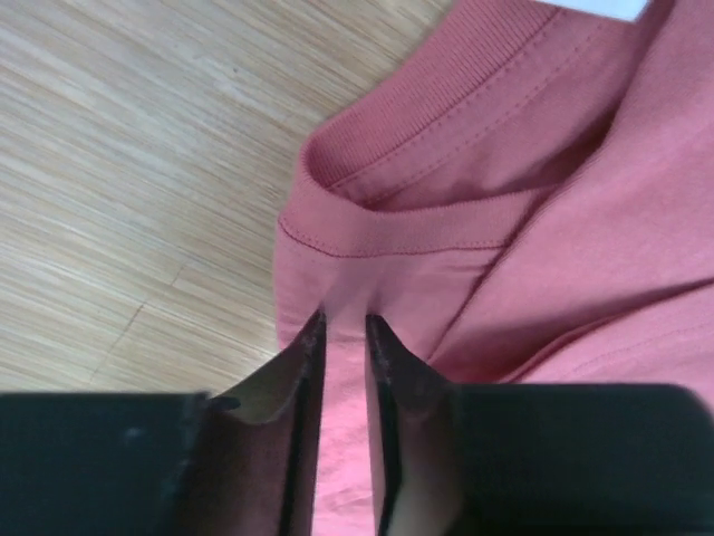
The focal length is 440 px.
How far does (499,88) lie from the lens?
0.342ft

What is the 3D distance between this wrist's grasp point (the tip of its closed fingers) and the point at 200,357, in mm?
61

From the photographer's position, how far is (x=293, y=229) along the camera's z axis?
12.7cm

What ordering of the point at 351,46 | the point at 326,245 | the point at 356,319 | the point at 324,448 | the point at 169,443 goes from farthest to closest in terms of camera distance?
the point at 324,448 > the point at 356,319 > the point at 326,245 > the point at 351,46 > the point at 169,443

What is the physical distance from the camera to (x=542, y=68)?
10.2 cm

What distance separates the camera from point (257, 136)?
0.117 metres

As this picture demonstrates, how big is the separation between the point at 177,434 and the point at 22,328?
17.1 cm

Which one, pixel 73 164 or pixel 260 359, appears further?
pixel 260 359

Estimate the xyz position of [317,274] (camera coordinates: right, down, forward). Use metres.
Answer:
(-0.012, 0.001, 0.135)

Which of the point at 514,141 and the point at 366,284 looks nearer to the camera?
the point at 514,141

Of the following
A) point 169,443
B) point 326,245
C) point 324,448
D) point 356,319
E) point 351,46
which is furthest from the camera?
point 324,448

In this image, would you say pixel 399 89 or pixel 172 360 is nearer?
pixel 399 89

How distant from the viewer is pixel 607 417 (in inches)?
1.31

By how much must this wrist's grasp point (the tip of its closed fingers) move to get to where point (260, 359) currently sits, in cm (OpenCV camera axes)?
(-3.4, 1.5, 1.7)

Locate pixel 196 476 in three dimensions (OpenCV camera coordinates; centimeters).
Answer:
(-1.2, 1.5, 3.3)

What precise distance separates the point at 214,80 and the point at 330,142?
0.032m

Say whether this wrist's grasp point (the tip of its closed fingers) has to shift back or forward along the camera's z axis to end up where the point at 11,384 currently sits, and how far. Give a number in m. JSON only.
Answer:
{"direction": "forward", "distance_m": 0.030}

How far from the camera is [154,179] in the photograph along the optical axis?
0.125 meters

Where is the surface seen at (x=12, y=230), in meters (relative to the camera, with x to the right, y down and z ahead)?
(-0.109, -0.013, 0.136)

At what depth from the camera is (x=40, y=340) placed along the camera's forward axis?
164 millimetres

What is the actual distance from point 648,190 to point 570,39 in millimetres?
46

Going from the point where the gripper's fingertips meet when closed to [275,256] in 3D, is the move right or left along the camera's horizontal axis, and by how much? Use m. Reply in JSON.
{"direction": "left", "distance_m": 0.023}

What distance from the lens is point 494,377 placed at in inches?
6.29

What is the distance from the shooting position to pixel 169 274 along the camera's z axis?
0.144 m

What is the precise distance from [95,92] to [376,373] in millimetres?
100

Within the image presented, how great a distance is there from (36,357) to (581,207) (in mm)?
200

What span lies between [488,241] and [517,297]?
0.077 feet
